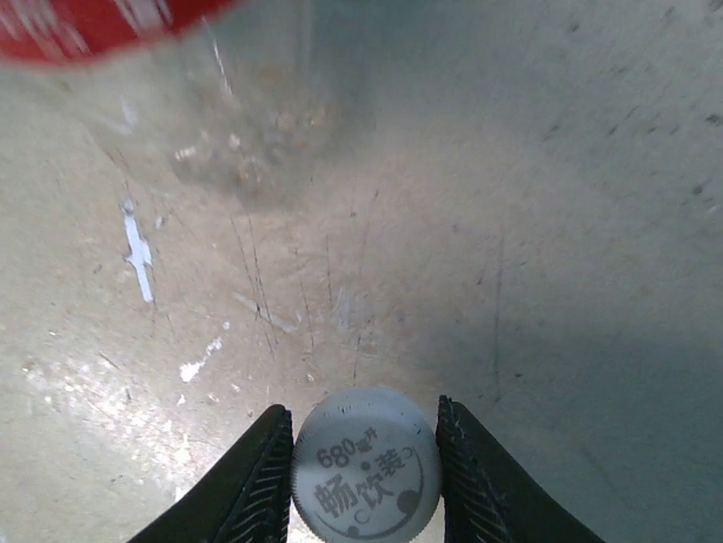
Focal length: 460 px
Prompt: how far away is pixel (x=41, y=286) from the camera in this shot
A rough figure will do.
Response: 16 cm.

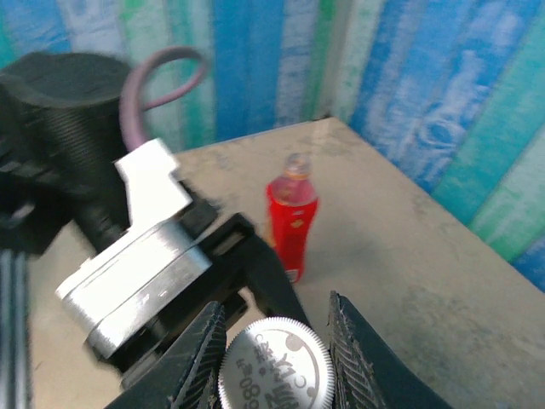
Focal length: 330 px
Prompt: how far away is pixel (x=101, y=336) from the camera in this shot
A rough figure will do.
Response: 10 cm.

